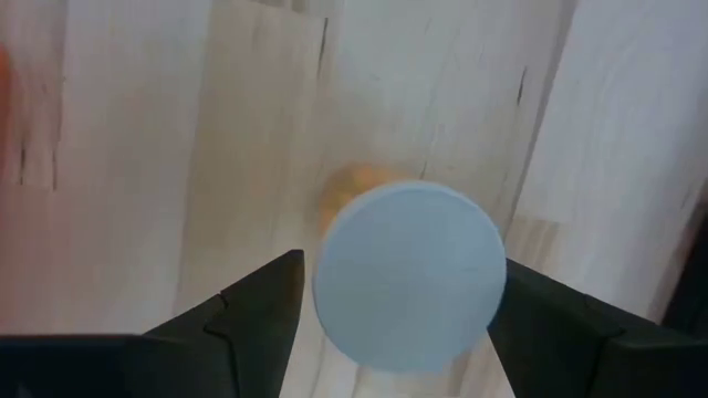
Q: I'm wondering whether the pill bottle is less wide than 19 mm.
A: no
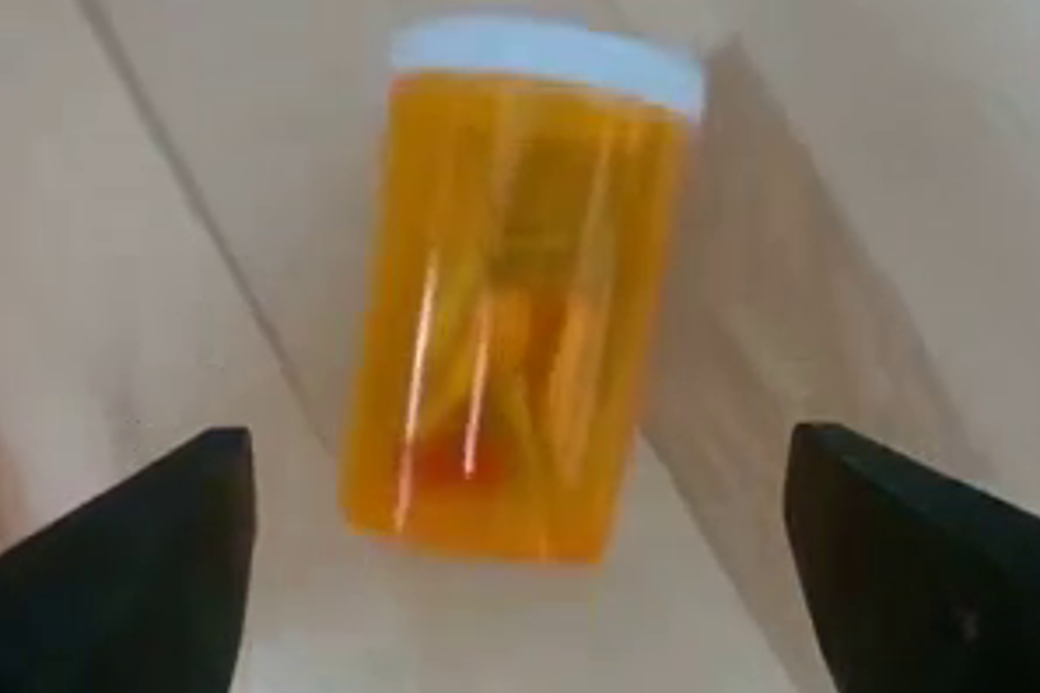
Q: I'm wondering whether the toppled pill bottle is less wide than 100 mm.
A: yes
